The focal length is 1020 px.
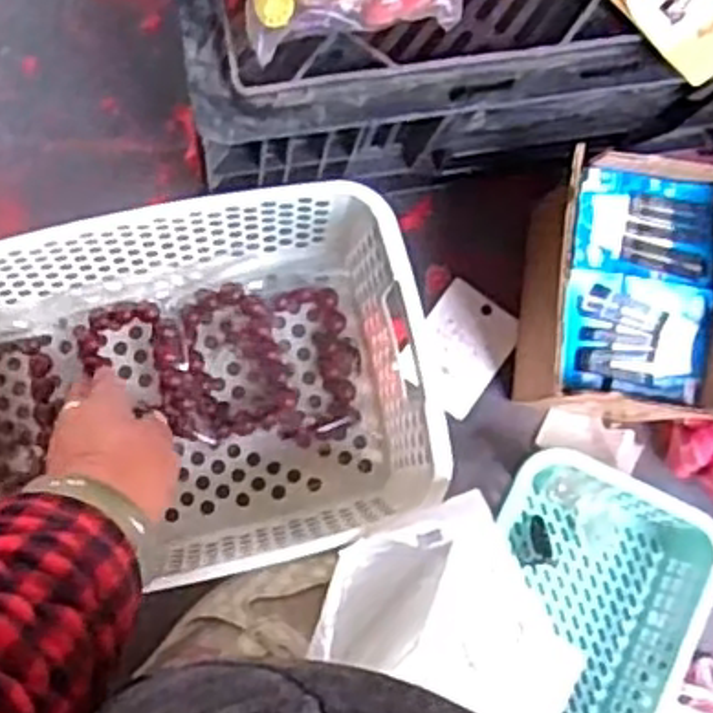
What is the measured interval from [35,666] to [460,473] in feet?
1.14

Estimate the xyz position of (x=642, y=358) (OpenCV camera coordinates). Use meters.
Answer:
(0.153, 0.001, 0.567)

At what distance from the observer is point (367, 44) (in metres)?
0.47

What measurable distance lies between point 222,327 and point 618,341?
0.24 m

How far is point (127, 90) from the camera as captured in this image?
0.65m

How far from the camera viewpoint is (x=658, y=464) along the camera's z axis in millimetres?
654

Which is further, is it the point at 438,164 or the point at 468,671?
the point at 438,164

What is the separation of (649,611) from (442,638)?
0.18 m

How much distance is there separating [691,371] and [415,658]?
8.52 inches

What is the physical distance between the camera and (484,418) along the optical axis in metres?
0.66

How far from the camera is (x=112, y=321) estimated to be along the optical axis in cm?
62.2

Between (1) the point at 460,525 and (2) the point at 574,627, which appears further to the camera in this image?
(2) the point at 574,627

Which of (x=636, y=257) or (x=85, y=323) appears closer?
(x=636, y=257)

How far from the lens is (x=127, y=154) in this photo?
64.8 cm

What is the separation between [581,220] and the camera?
564 millimetres

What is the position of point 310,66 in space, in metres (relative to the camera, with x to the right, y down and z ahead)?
(-0.022, -0.135, 0.475)

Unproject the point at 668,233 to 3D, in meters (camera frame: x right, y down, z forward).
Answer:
(0.169, -0.067, 0.573)

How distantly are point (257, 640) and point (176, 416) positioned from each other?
0.14m

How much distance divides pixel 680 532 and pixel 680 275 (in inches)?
6.28

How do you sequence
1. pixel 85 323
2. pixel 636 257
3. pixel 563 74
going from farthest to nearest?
1. pixel 85 323
2. pixel 636 257
3. pixel 563 74

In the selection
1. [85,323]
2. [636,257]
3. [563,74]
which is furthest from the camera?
[85,323]

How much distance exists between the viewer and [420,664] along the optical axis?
1.641 ft

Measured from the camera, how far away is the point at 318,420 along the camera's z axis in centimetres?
63.9
